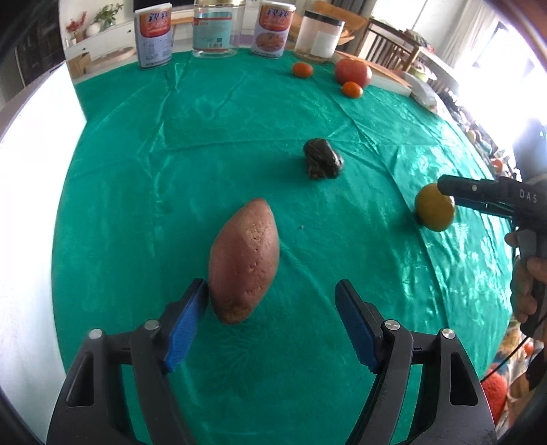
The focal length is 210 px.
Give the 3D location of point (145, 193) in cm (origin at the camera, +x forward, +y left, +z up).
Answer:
(14.6, 10.1, 2.6)

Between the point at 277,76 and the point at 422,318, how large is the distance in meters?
0.363

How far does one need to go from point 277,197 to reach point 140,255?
113 millimetres

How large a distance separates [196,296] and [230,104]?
20.9cm

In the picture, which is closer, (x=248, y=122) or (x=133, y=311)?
(x=133, y=311)

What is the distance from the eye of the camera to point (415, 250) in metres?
0.173

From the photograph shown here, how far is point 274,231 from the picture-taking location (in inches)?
4.87

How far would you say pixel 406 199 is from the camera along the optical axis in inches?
7.91

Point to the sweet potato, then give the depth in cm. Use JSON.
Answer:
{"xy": [244, 263], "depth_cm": 10.5}

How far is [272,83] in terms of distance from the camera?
25.2 cm

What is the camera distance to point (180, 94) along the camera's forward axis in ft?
0.684

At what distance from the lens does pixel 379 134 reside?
248 mm

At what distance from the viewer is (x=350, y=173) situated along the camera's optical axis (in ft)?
0.645

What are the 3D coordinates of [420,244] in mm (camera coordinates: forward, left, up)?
(178, -154, -18)

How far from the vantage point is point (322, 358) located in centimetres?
12.0

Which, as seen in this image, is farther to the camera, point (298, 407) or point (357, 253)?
point (357, 253)

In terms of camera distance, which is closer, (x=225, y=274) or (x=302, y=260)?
(x=225, y=274)

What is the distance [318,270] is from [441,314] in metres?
0.150
